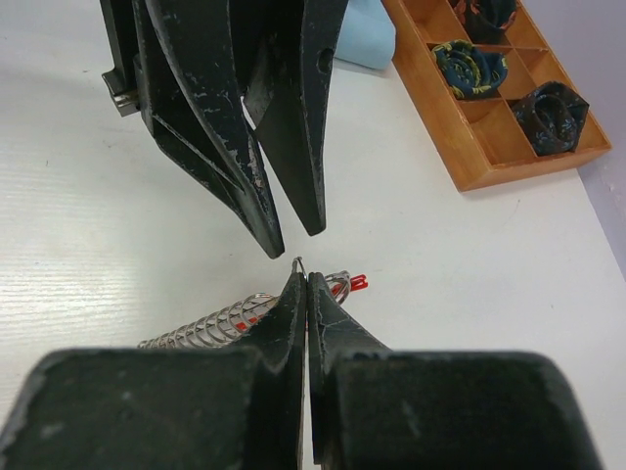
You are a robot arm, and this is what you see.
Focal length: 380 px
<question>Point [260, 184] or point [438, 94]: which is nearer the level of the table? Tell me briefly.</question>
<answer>Of point [260, 184] and point [438, 94], point [438, 94] is lower.</answer>
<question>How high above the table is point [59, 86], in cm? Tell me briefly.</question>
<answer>Measured up from the table, point [59, 86] is at 0.0 cm.</answer>
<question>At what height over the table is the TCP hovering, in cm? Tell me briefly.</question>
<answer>The fingertips are 15.3 cm off the table.</answer>
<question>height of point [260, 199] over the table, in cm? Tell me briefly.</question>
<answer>Relative to the table, the height of point [260, 199] is 15.8 cm.</answer>
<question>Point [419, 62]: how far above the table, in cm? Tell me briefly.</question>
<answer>Point [419, 62] is 3.2 cm above the table.</answer>
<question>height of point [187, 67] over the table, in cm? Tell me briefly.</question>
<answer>Point [187, 67] is 20.1 cm above the table.</answer>
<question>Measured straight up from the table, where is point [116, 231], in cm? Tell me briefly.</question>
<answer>Measured up from the table, point [116, 231] is at 0.0 cm.</answer>
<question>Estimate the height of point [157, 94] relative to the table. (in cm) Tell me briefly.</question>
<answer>Relative to the table, the height of point [157, 94] is 16.8 cm.</answer>
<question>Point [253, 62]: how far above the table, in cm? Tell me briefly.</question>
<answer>Measured up from the table, point [253, 62] is at 17.2 cm.</answer>
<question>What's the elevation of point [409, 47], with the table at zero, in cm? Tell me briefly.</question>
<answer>Relative to the table, the height of point [409, 47] is 3.1 cm.</answer>
